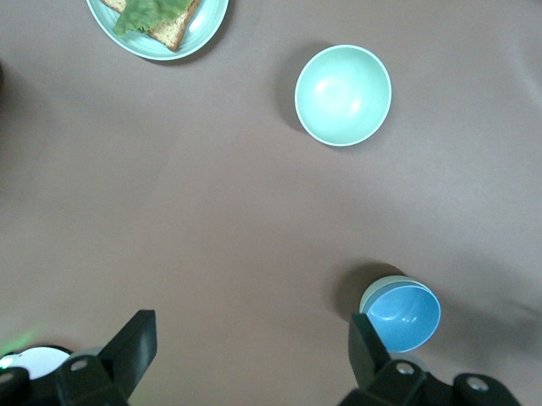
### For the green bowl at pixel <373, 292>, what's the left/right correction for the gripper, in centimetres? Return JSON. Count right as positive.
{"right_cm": 17.7}

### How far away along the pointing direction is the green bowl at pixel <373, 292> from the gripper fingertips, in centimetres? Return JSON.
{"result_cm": 37.9}

